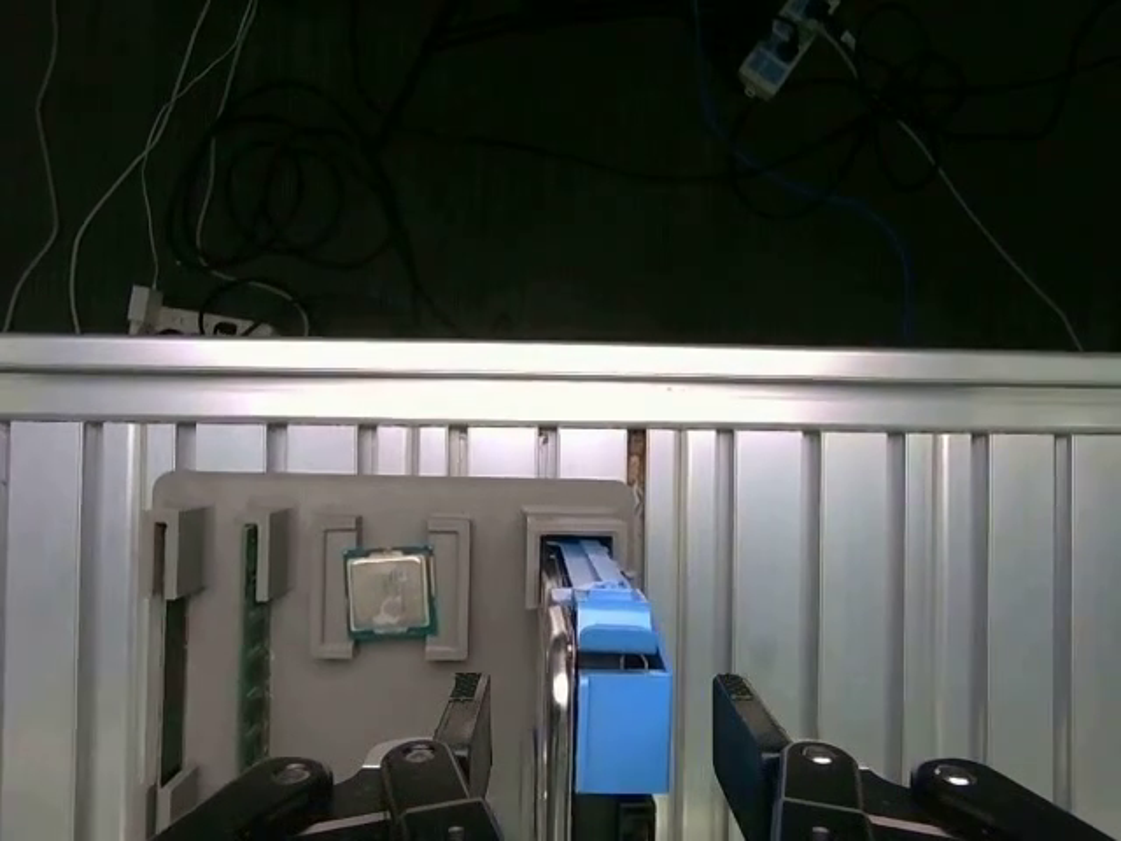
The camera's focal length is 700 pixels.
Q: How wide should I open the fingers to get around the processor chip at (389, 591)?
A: 3.6 cm
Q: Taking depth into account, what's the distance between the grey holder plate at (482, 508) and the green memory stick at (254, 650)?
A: 10.8 cm
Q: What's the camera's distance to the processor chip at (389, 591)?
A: 28.5 cm
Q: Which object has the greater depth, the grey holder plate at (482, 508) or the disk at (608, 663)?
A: The grey holder plate
